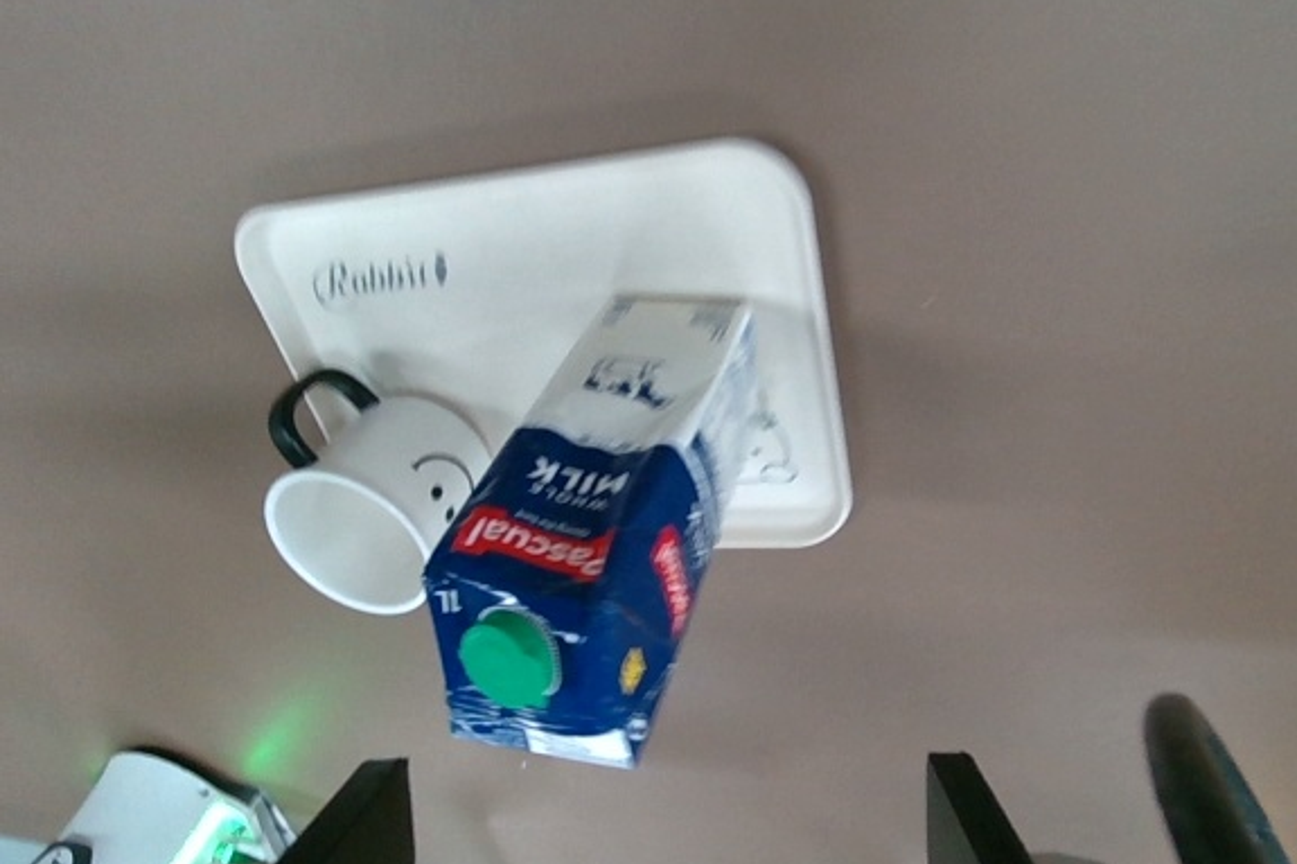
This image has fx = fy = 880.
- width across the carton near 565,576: 3.6 inches
